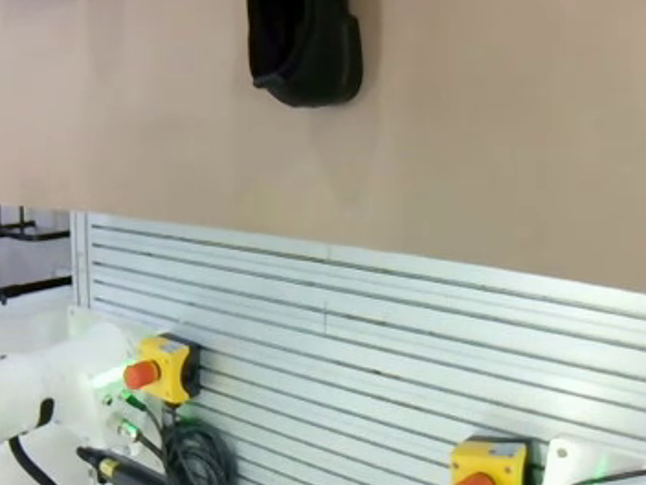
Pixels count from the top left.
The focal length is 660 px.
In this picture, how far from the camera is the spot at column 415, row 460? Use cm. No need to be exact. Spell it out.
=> seventy-four centimetres
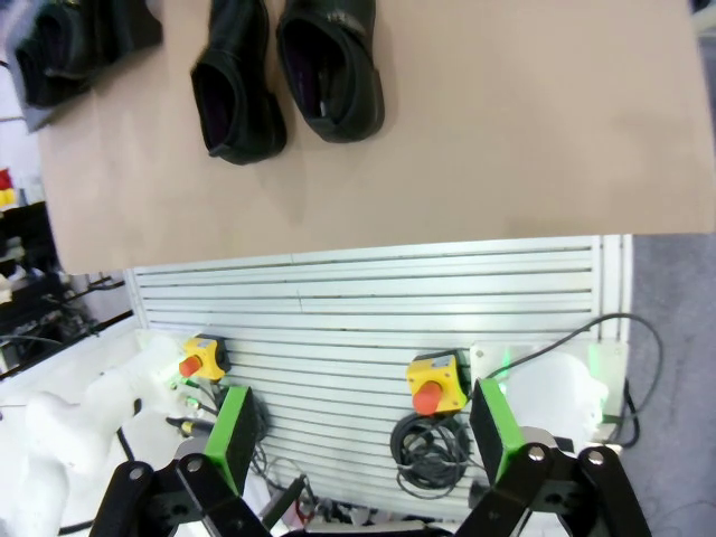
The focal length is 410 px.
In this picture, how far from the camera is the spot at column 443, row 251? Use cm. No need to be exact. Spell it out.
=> fifty-eight centimetres
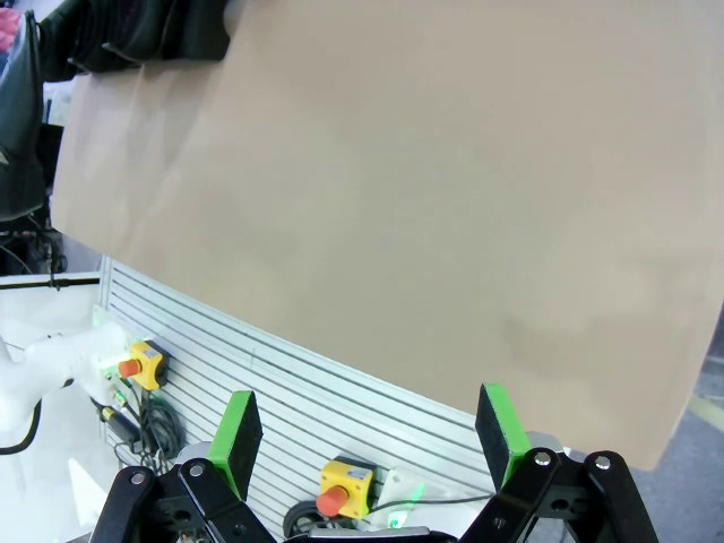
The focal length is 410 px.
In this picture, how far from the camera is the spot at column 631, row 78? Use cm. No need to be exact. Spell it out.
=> thirty-two centimetres
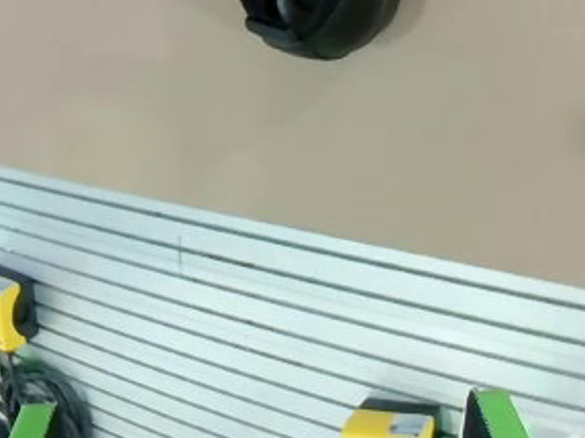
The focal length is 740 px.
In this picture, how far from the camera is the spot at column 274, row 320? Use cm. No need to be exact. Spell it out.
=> sixty-eight centimetres
